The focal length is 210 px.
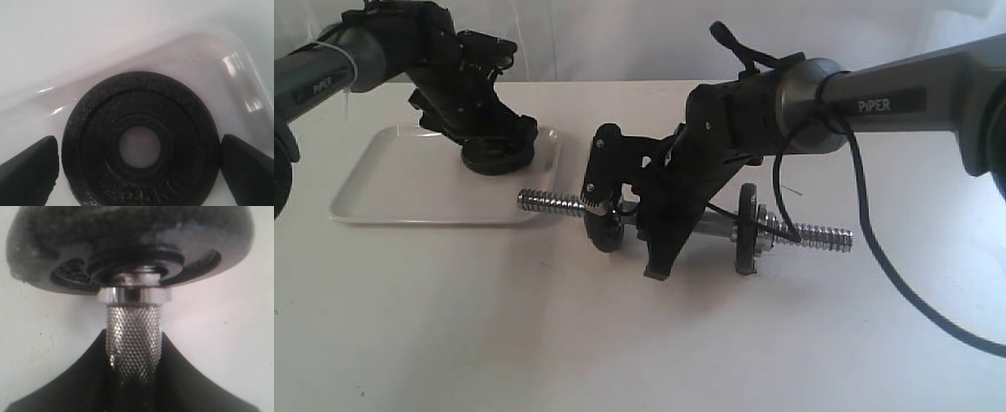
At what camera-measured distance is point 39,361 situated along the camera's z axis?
0.14m

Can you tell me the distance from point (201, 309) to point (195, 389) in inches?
5.06

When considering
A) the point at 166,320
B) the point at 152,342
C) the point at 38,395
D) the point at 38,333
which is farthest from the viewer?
the point at 166,320

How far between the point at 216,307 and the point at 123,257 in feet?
0.49

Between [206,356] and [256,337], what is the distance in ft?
0.20

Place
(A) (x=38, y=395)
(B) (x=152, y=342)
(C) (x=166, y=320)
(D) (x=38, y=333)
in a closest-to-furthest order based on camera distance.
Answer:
1. (A) (x=38, y=395)
2. (B) (x=152, y=342)
3. (D) (x=38, y=333)
4. (C) (x=166, y=320)

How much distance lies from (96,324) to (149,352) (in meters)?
0.08

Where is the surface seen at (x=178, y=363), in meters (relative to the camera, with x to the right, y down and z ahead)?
(0.017, 0.026, 0.085)

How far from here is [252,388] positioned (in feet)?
0.68

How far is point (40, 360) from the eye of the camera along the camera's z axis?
13.8 centimetres

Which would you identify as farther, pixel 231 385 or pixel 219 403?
pixel 231 385

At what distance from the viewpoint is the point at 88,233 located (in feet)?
0.18

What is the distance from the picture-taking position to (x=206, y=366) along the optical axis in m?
0.19

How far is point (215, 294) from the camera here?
0.640 feet

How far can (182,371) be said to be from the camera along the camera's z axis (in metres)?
0.08

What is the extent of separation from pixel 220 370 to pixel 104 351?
144mm

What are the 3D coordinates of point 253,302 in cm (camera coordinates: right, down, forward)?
(11.6, 0.3, 21.1)

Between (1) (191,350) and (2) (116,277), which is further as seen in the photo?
(1) (191,350)

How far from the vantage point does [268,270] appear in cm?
22.0

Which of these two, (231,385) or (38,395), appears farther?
(231,385)

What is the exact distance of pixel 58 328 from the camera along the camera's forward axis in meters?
0.14

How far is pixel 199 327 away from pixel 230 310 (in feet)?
0.12

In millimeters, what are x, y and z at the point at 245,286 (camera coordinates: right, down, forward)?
(107, -13, 209)
